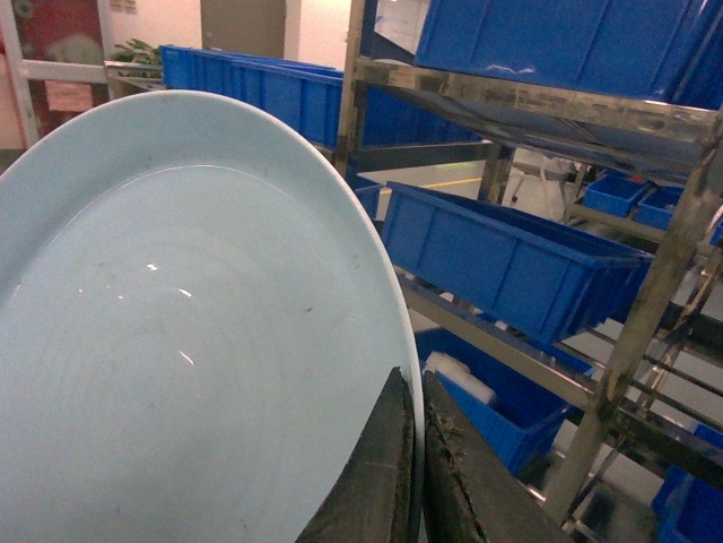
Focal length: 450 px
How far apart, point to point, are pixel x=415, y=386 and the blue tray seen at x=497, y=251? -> 31in
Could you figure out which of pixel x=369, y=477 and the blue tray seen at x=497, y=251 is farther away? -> the blue tray seen at x=497, y=251
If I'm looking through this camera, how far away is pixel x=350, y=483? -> 3in
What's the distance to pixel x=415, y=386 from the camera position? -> 3in
